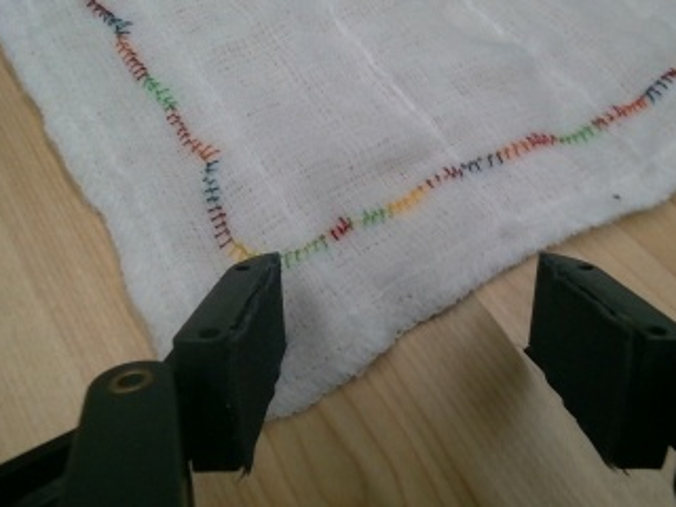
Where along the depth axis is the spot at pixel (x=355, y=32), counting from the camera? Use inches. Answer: 5.7
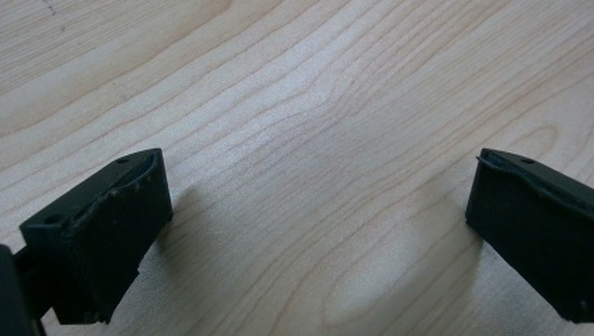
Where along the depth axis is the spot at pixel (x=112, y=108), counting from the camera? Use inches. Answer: 4.2
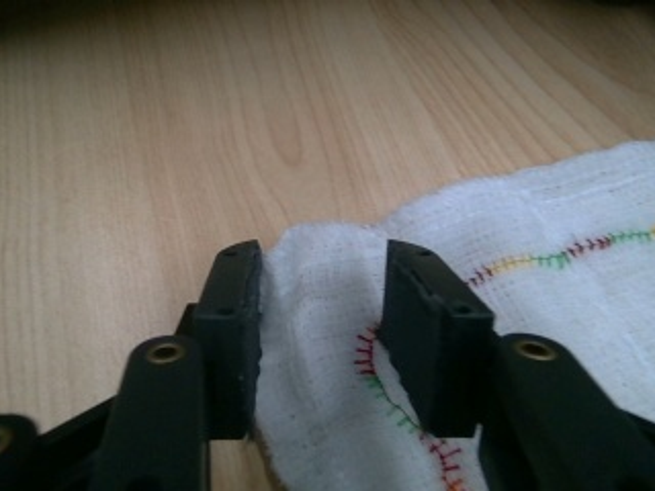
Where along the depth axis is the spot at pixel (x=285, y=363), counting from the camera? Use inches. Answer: 3.5
